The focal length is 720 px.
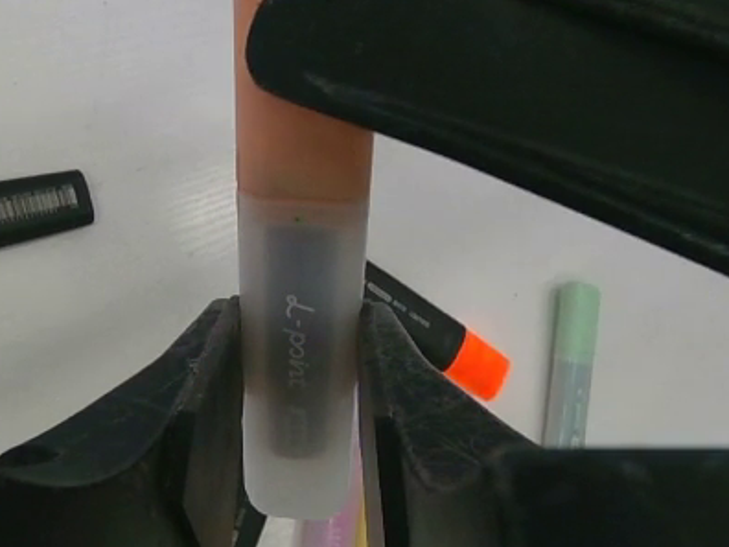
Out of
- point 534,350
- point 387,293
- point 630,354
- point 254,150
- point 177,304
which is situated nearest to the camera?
point 254,150

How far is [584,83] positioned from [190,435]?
6.4cm

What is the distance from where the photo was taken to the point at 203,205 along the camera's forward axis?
0.324 m

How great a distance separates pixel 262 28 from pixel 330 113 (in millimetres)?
14

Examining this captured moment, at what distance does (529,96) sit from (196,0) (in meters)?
0.283

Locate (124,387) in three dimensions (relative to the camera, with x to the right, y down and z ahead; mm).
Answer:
(-32, 15, 96)

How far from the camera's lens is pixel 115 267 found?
0.991 feet

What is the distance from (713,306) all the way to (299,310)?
432 mm

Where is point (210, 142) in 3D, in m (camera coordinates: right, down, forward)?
(-0.071, -0.061, 0.329)

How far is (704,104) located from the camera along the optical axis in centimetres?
8.8

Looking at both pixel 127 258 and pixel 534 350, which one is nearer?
pixel 127 258

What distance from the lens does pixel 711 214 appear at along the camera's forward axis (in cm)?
8.8

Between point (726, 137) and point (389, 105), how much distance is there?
1.63 inches

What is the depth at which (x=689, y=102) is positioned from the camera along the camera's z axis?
3.46 inches

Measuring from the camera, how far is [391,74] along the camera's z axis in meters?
0.093

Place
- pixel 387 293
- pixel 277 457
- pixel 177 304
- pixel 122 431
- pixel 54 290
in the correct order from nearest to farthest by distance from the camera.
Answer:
1. pixel 122 431
2. pixel 277 457
3. pixel 54 290
4. pixel 177 304
5. pixel 387 293

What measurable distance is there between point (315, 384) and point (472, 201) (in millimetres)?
276

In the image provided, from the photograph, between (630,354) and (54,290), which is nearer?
(54,290)

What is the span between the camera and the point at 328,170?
0.390 feet

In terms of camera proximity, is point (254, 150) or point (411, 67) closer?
point (411, 67)

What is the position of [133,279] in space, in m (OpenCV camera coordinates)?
(-0.099, 0.002, 0.305)

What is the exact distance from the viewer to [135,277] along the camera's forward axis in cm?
30.6

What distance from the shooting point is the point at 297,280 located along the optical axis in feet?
0.423
